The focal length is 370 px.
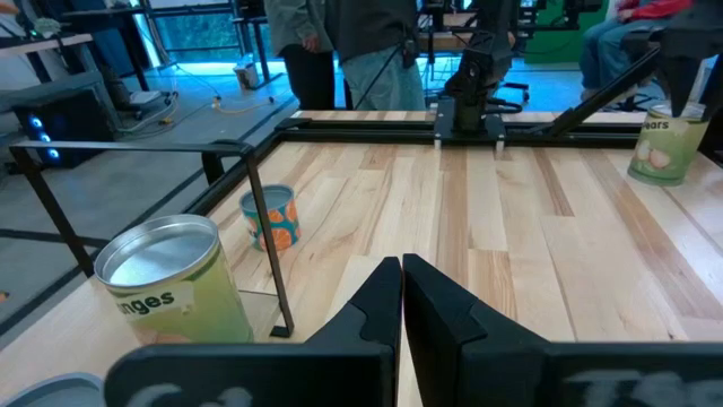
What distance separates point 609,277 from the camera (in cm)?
36.3

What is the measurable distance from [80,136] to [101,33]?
135.3 cm

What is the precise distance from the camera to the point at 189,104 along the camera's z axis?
413.2 cm

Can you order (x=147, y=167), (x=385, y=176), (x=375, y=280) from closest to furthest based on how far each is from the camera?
(x=375, y=280) < (x=385, y=176) < (x=147, y=167)

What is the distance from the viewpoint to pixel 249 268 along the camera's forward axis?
41.0cm

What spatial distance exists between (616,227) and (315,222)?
0.366 meters

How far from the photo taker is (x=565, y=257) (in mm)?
393

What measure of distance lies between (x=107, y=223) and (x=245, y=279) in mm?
2294

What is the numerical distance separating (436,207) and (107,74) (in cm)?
413.7

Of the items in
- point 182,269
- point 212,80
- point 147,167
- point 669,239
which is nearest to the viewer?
point 182,269

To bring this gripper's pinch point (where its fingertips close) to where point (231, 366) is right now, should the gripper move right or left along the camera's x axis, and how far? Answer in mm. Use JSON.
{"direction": "left", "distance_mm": 23}

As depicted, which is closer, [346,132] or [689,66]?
[689,66]

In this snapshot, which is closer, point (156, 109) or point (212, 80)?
point (156, 109)

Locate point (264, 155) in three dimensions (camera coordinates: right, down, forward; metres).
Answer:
(-0.183, -0.095, 0.667)

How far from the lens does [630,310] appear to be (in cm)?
32.7

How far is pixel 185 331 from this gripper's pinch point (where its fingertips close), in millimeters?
162

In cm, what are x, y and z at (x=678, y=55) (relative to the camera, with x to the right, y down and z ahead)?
(35.3, -17.1, 40.8)

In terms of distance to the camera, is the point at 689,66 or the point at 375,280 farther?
the point at 689,66

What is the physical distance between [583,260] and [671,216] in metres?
0.160

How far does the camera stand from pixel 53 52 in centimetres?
329.0

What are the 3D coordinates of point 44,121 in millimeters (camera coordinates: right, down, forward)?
(-2428, -654, 2743)

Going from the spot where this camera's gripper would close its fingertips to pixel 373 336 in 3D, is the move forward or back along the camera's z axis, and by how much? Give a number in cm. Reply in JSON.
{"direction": "back", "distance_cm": 4.9}

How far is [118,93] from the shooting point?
3542mm

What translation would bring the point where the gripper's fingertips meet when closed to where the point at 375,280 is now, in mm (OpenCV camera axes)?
(-8, -2, -23)

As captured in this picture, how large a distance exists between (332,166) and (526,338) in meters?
0.572

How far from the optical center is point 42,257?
1.952m

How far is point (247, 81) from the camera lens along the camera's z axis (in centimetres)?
451.1
